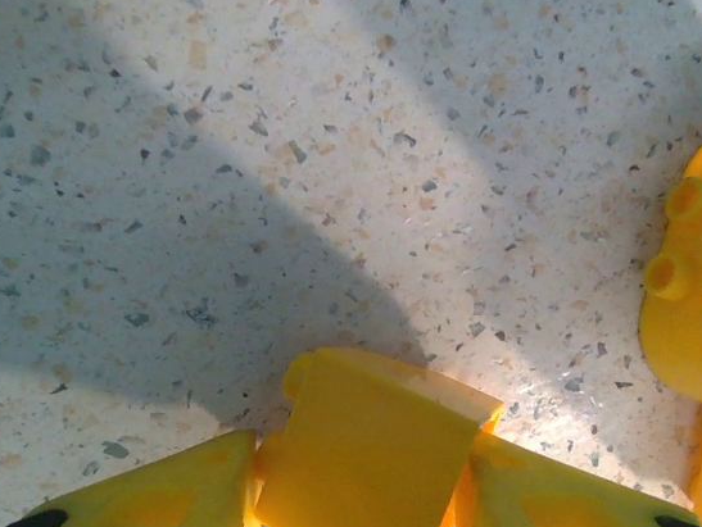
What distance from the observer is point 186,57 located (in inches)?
3.77

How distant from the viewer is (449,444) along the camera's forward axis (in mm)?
77

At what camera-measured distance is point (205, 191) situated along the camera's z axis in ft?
0.319

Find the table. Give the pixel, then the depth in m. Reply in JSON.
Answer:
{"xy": [196, 164], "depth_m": 0.097}

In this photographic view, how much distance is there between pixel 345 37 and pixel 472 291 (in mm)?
58

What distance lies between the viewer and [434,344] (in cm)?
10.5

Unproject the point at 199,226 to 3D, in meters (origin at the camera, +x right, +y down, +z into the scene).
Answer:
(-0.030, -0.007, 0.097)

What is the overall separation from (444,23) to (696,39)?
0.057 metres

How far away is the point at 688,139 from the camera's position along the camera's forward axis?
0.364ft

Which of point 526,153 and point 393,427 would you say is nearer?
point 393,427

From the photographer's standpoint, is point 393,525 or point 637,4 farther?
point 637,4

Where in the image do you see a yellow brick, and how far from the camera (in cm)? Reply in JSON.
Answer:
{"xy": [370, 453], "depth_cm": 8.0}

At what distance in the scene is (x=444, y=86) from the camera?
0.103 meters

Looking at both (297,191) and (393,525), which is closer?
(393,525)

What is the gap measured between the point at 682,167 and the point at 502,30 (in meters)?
0.051

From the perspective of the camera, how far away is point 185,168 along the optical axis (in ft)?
0.317

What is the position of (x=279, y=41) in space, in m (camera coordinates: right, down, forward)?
(-0.014, -0.043, 0.098)

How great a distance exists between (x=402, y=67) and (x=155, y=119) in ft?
0.162

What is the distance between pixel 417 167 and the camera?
0.338 feet
